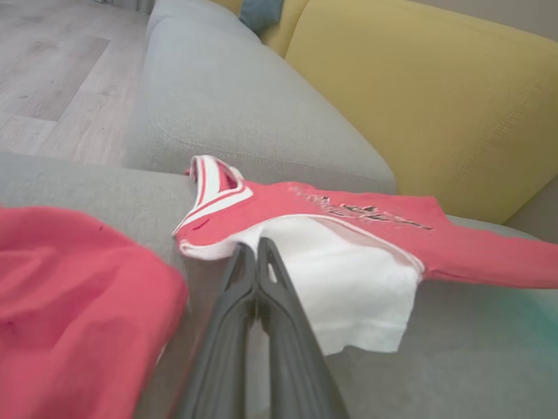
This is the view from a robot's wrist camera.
What's the distance from my viewpoint to the yellow backrest at (x=434, y=105)? No need to be exact. Answer: Approx. 26 inches.
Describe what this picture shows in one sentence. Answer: A dark two-fingered gripper reaches toward a red and white garment lying on a grey sofa with yellow back cushions, with more red fabric at the left.
Is the surface at (x=151, y=104) nearer the camera than the surface at (x=500, y=205), or is it the reverse? Answer: The surface at (x=151, y=104).
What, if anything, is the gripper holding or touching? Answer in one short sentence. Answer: The gripper's tips appear to be at the edge of the red and white garment.
whats closer to the camera the surface at (x=292, y=140) or the surface at (x=6, y=26) Answer: The surface at (x=292, y=140).
please estimate depth for the surface at (x=350, y=63)
No need to be exact. Answer: Approx. 37 inches.
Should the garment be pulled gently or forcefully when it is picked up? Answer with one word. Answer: Gently
